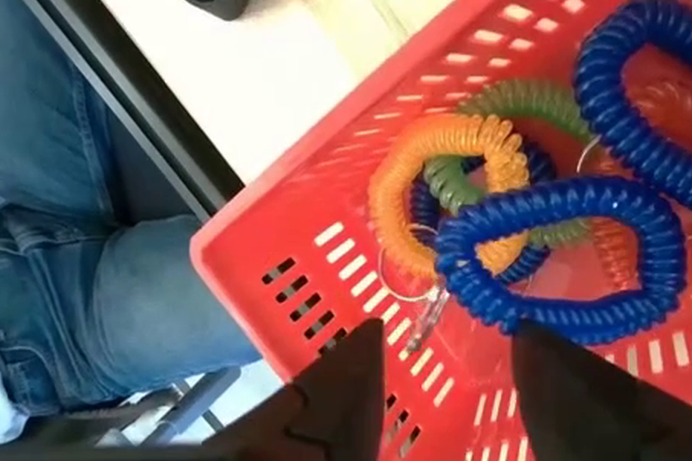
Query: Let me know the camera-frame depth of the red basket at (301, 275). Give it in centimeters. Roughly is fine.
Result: 16
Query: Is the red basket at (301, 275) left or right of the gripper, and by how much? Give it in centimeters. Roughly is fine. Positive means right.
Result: -4
